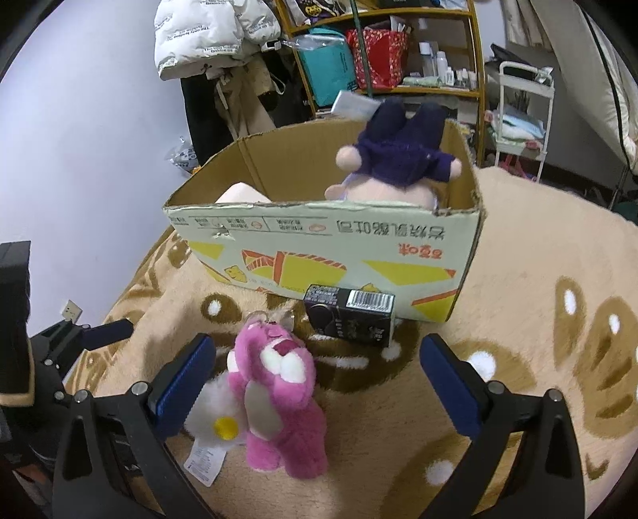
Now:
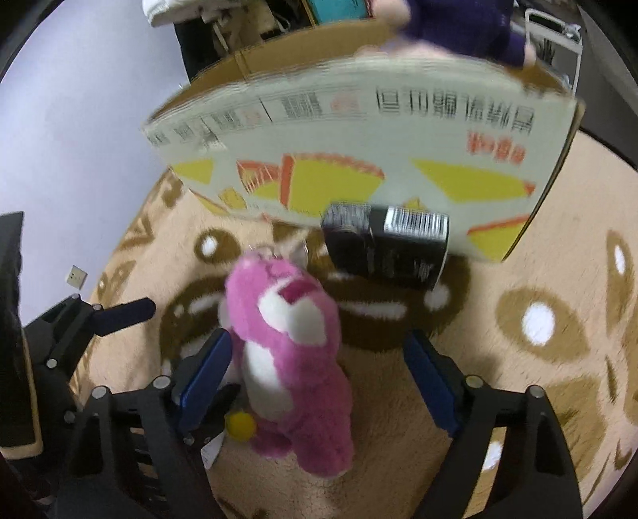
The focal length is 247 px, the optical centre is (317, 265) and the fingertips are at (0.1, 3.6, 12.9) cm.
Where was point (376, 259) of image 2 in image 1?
[342, 326]
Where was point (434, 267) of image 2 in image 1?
[384, 331]
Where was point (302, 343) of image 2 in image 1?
[288, 380]
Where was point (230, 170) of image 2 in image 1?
[236, 254]
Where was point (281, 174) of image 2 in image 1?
[275, 262]
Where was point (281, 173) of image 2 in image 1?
[275, 262]
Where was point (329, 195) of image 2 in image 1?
[310, 279]
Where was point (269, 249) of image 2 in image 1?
[264, 314]
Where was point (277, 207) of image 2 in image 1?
[271, 284]
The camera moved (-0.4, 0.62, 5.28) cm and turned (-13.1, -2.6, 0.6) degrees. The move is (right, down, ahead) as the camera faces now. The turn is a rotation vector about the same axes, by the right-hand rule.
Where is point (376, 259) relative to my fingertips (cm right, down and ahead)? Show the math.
Match in image 1: (342, 326)
Lens distortion: small
Without the rotation = (342, 326) rotated by (13.1, 2.6, -0.6) degrees = (353, 268)
Disparity in x = 353 - 376 = -23 px
Pixels from centre = 353 - 317 = 36 px
Depth = (focal length × move right - pixels from centre × move ahead) / disparity = (247 × (-0.4) - 36 × 5.28) / (-23) = (-98.8 - 190.08) / (-23) = -288.88 / (-23) = 12.6 cm
Right of the camera = (x - centre x) × depth / focal length = (376 - 317) × 12.6 / 247 = 3.0 cm
Down from the camera = (y - centre y) × depth / focal length = (259 - 265) × 12.6 / 247 = -0.3 cm
From the fingertips = (right, down, depth) - fingertips = (3.0, -0.3, 12.6) - (0.1, 3.6, 12.9) = (2.9, -3.9, -0.3) cm
If I closed now, would that point be between the fingertips? no
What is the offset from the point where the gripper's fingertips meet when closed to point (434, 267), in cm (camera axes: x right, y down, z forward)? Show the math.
Match in image 1: (384, 331)
Lens distortion: too large to triangulate
Depth ≈ 11.4 cm
Right of the camera ≈ 5.9 cm
Down from the camera ≈ 0.1 cm
From the fingertips = (right, down, depth) - fingertips = (5.9, 0.1, 11.4) - (0.1, 3.6, 12.9) = (5.8, -3.5, -1.5) cm
If I closed now, would that point be between the fingertips? no
